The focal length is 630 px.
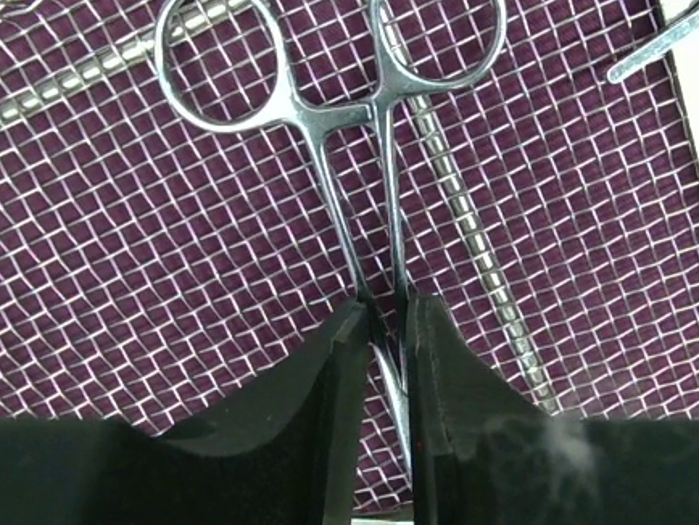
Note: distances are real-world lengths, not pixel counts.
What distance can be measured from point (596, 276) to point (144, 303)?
108 mm

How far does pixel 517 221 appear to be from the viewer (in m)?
0.143

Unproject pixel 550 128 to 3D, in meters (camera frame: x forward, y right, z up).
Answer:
(0.134, 0.044, 0.030)

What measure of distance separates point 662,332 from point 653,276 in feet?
0.053

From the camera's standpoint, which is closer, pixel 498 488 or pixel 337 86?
pixel 498 488

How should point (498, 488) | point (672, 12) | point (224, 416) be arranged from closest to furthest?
point (498, 488) → point (224, 416) → point (672, 12)

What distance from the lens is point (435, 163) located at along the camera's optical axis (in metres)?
0.139

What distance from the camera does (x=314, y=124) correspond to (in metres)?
0.134

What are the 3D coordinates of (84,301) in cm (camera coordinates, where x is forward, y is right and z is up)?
(15.6, -6.2, -0.9)

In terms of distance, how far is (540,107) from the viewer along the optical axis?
0.435ft

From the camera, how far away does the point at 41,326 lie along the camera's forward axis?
0.160m

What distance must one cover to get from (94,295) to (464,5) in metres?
0.107

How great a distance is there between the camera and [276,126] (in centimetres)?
13.7

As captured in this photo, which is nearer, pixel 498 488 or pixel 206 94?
pixel 498 488

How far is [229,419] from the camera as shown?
7.9cm

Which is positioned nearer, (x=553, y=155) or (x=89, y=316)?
(x=553, y=155)

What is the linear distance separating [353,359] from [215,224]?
53 millimetres

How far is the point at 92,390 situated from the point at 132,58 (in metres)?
0.083

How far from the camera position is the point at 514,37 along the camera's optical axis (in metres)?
0.128

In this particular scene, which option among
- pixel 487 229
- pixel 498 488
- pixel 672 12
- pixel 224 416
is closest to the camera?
pixel 498 488

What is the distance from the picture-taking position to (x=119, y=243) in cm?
15.0

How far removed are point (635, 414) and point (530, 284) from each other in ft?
0.159

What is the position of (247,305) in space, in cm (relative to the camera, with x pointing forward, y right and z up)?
(15.5, -2.4, -1.0)
